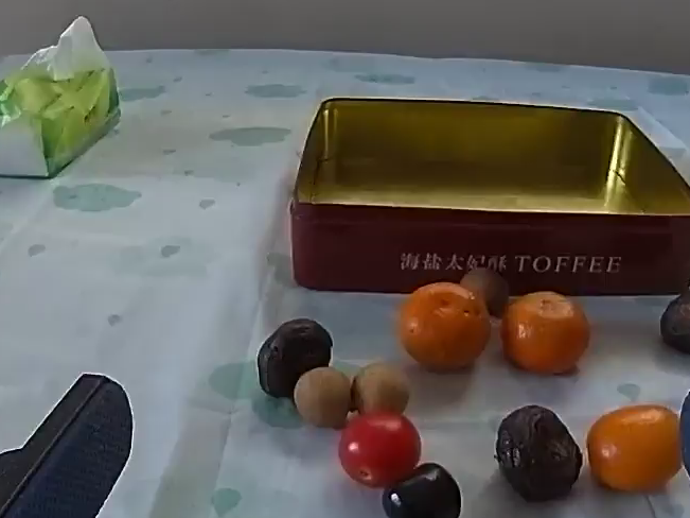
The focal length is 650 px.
<question>the red cherry tomato how wide
A rough figure will do.</question>
<answer>3 centimetres</answer>
<question>As seen in the photo, which lies farther from the camera: the red cherry tomato or the green tissue pack?</question>
<answer>The green tissue pack</answer>
